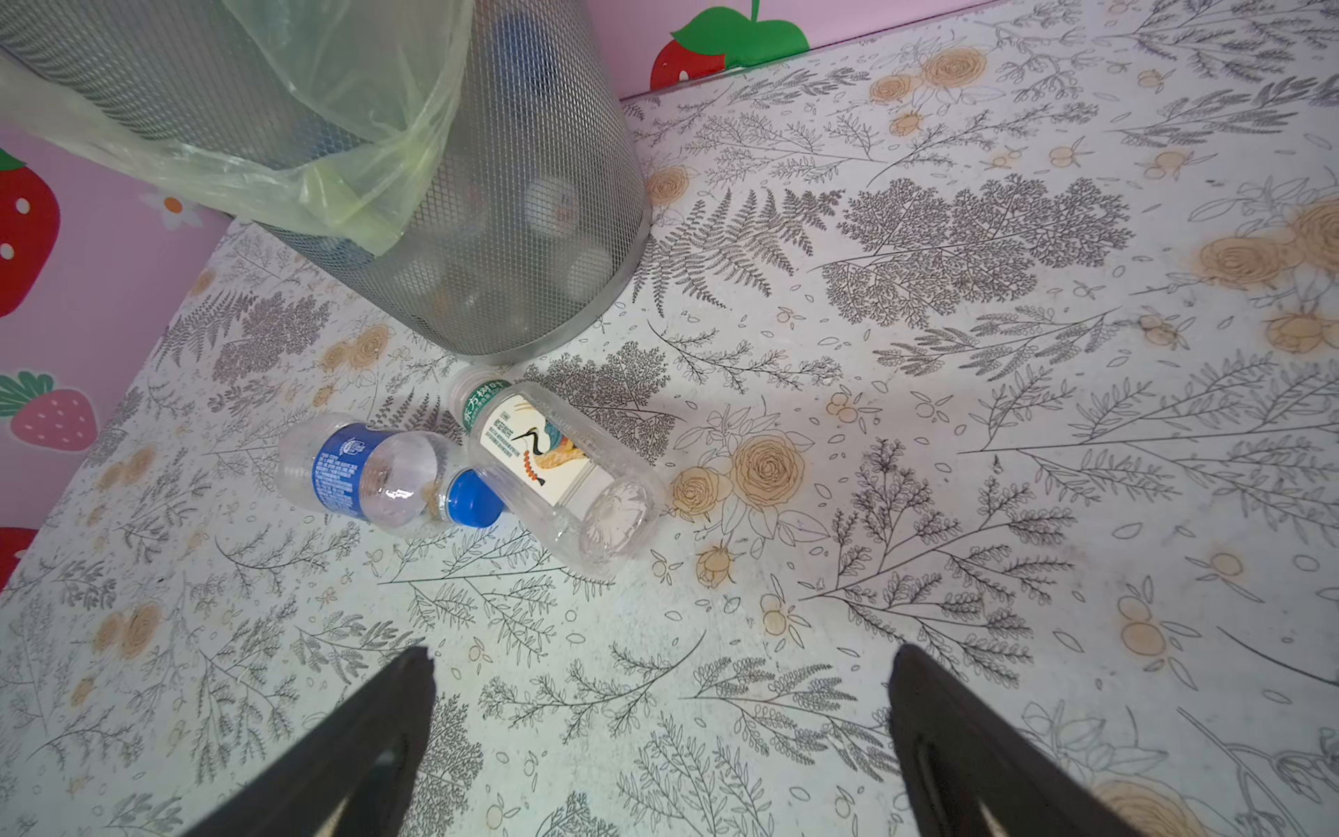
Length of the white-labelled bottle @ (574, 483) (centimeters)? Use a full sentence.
The physical length of the white-labelled bottle @ (574, 483) comes to roughly 15.7 cm.
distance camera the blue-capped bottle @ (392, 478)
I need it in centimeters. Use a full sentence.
From the lens, the blue-capped bottle @ (392, 478) is about 27.4 cm away.
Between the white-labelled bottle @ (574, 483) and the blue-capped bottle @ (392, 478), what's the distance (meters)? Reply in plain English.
Straight-line distance, the white-labelled bottle @ (574, 483) to the blue-capped bottle @ (392, 478): 0.134 m.
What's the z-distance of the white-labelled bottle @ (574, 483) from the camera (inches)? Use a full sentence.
From the lens, the white-labelled bottle @ (574, 483) is about 8.3 in away.
